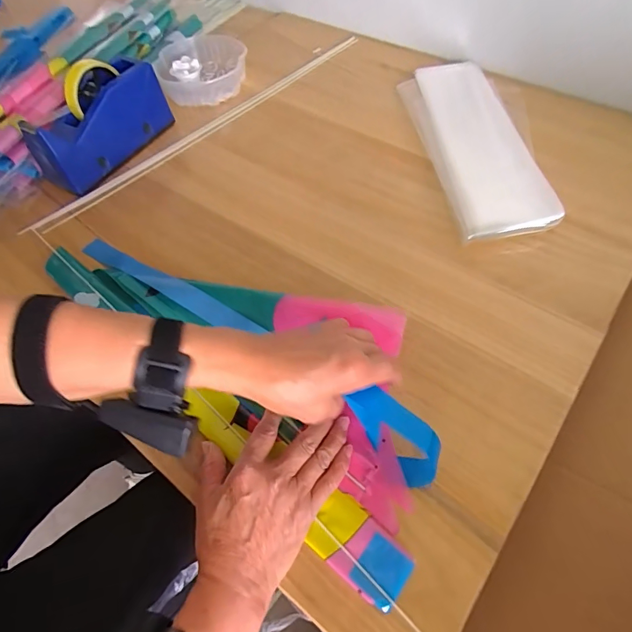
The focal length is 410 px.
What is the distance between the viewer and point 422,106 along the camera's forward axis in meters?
0.648

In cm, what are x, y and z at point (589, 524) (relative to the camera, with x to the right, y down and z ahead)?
(25.3, 19.3, 37.8)

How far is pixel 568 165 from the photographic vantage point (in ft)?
1.819

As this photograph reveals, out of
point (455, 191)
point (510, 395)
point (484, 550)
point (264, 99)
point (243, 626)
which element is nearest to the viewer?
point (243, 626)

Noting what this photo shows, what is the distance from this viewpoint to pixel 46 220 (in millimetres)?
559

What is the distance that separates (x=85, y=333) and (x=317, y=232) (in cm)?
32.0

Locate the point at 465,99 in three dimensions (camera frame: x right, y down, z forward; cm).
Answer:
(23.0, -33.3, 63.0)

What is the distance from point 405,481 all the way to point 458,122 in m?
0.517

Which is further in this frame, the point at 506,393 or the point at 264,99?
the point at 264,99

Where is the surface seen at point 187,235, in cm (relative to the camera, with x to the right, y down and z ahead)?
(-16.9, -10.6, 54.2)

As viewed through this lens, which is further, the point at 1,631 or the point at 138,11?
the point at 138,11

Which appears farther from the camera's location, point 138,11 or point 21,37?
point 21,37

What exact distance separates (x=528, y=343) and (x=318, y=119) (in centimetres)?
46.9

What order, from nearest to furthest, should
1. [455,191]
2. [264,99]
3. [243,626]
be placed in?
1. [243,626]
2. [455,191]
3. [264,99]

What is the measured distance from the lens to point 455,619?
0.305 m

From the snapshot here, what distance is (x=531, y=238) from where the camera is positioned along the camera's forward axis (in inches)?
19.25

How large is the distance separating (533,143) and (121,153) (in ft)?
1.973

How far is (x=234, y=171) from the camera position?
0.600 m

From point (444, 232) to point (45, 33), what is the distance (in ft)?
3.300

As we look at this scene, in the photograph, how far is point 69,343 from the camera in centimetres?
26.7

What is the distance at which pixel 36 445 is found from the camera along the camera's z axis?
403 millimetres

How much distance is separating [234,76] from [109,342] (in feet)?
1.894

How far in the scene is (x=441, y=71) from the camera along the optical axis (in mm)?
680
